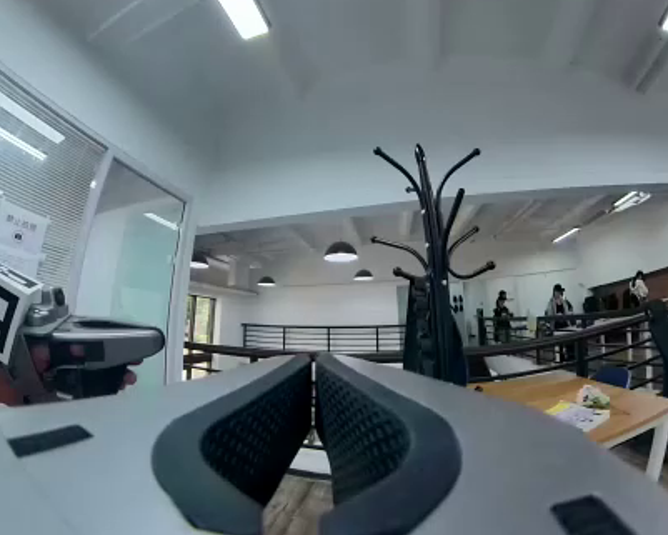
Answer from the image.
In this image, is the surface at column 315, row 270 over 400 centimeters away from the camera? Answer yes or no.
yes

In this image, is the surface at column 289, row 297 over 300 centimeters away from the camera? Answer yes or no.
yes

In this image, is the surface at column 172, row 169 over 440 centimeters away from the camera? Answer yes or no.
no

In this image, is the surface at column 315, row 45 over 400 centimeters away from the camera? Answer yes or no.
no

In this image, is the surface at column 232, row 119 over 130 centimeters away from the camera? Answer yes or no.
yes

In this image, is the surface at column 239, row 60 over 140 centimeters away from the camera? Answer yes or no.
yes

